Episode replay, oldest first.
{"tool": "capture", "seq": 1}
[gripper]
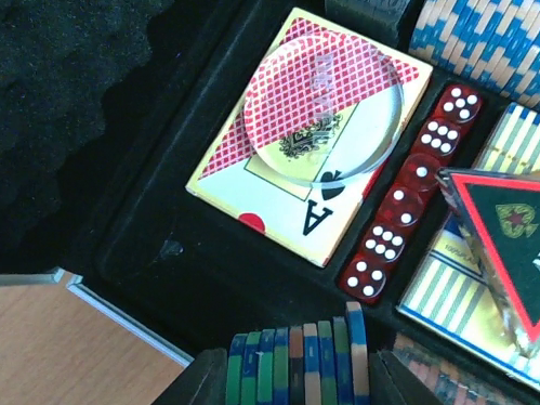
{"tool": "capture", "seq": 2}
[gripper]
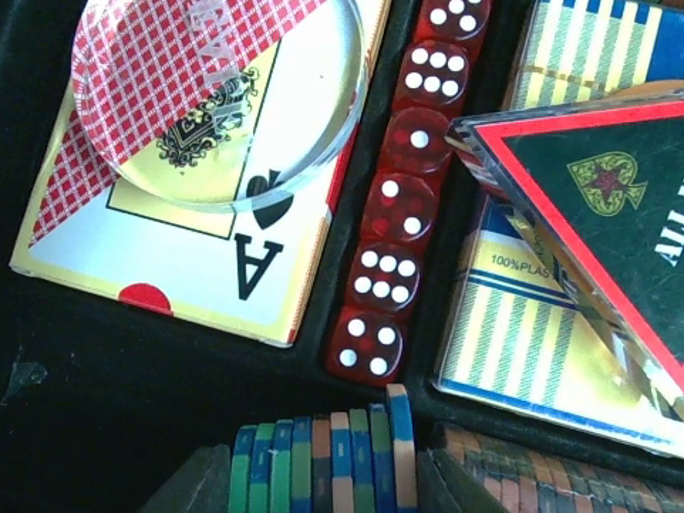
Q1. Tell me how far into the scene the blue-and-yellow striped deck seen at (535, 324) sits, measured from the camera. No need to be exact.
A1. 4 inches

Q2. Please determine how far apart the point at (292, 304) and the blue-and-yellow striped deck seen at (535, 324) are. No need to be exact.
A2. 2 inches

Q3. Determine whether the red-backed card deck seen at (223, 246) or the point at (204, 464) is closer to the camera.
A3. the point at (204, 464)

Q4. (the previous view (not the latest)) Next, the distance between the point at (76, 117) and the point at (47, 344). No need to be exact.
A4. 5 inches

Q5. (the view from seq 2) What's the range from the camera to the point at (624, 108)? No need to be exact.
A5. 4 inches

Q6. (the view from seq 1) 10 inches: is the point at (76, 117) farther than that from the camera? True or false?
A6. false

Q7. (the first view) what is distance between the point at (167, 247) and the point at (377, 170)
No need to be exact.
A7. 4 inches

